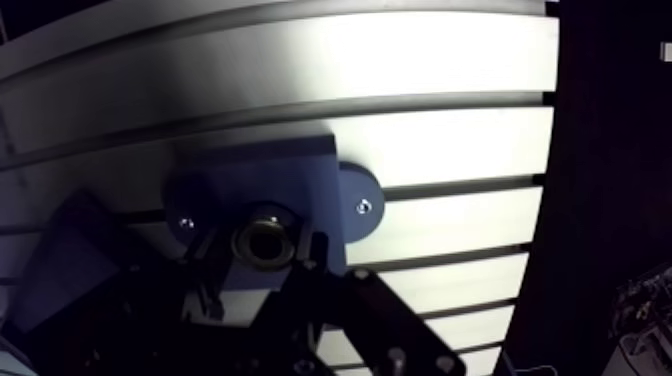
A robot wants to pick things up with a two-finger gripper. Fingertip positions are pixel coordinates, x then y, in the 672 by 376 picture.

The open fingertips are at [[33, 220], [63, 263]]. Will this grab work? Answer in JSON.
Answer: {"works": true}

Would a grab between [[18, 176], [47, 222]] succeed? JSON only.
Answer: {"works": false, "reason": "finger_hits_object"}

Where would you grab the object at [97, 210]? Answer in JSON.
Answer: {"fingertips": [[32, 221], [60, 265]]}

